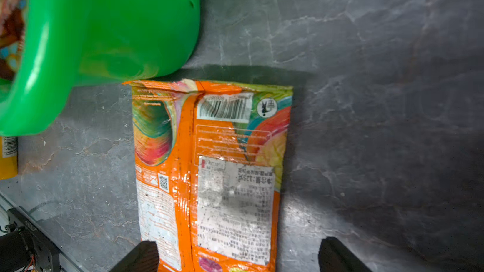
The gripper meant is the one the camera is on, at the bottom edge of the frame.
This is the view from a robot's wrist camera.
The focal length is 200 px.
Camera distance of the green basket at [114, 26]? Maybe 3.3 inches.
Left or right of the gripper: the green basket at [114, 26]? Left, I think.
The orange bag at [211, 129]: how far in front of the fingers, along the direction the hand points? Close to 1.9 inches.
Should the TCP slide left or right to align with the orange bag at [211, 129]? Left, that's it.
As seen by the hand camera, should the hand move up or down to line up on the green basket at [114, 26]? Should be up.
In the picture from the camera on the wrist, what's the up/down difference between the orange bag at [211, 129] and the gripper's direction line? Approximately 1.6 inches up.
